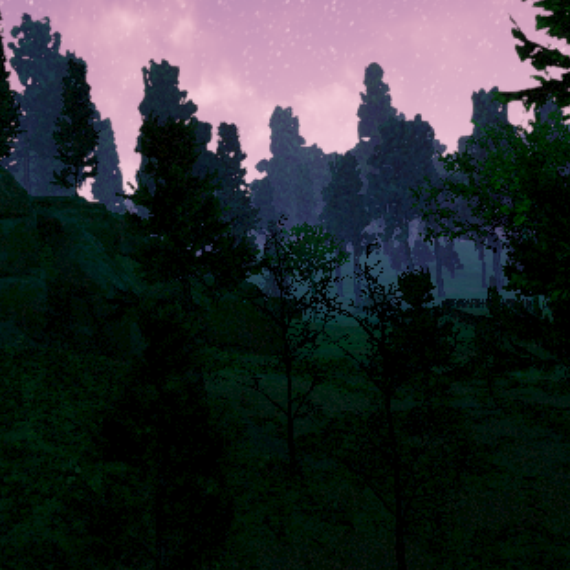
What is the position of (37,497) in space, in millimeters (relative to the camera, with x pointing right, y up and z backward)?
(-6558, -5553, -15312)

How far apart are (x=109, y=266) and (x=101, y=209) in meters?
15.0

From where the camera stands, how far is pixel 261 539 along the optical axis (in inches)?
618

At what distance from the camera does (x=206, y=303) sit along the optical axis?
3826 cm

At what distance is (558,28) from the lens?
38.5ft

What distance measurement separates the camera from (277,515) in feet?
54.5

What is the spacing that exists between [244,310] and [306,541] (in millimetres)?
24652

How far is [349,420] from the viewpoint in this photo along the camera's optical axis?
84.5 feet

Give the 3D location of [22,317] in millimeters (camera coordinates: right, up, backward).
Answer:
(-13916, -1751, -29701)

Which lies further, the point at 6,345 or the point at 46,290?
the point at 46,290

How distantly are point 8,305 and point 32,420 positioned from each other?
13.0 m

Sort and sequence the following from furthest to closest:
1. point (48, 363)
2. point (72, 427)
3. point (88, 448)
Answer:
point (48, 363) → point (72, 427) → point (88, 448)

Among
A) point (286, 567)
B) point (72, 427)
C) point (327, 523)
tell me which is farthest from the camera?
point (72, 427)

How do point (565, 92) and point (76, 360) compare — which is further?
point (76, 360)

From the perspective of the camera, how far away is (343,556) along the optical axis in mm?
15465

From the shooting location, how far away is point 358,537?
16.4m

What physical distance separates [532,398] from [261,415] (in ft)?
43.0

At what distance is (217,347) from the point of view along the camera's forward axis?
37739mm

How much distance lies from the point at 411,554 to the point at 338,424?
31.7 feet

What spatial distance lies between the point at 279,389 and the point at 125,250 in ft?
85.6

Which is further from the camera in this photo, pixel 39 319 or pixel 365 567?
pixel 39 319

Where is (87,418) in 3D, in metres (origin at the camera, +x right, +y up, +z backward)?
(-6.85, -4.54, -19.92)

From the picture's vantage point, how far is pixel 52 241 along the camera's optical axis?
37.1 metres
